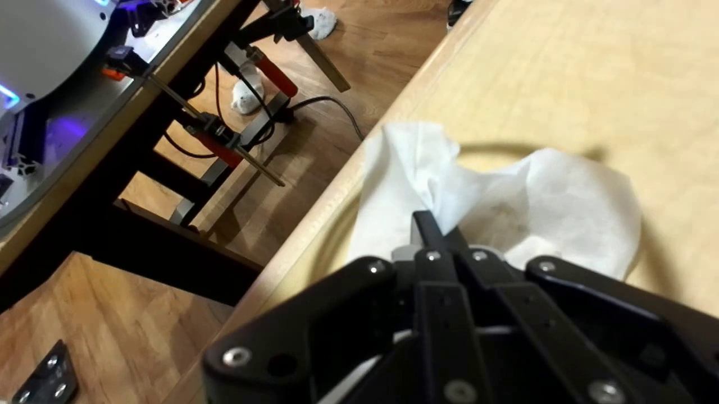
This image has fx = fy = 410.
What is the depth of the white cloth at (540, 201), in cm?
15.2
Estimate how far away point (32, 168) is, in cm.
44.4
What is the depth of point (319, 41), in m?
1.718
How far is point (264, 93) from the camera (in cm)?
162.3
